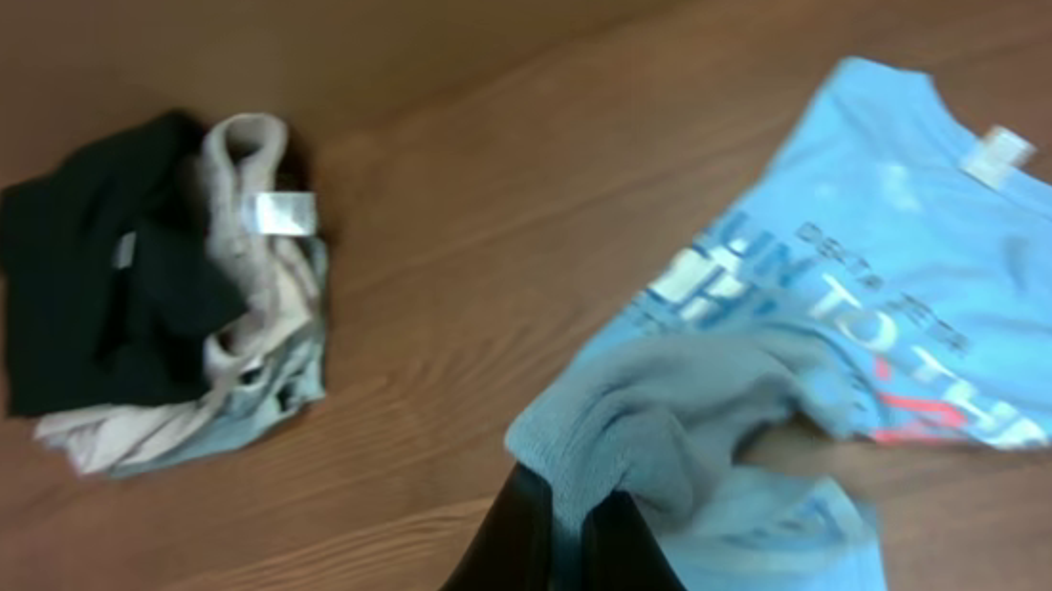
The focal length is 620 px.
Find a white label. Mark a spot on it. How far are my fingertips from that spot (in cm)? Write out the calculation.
Where the fingertips would meet: at (565, 487), depth ≈ 9.5 cm
White label: at (1001, 153), depth ≈ 47.1 cm
Ahead = object depth - fingertip depth = 47.1 - 9.5 = 37.6 cm
Right of the fingertips ≈ 33.0 cm
Down from the fingertips ≈ -12.0 cm
Distance = √(ahead² + right² + down²) = √(37.6² + 33.0² + (-12.0)²) = 51.4 cm
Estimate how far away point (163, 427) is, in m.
0.521
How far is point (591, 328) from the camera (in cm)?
51.5
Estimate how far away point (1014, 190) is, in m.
0.462
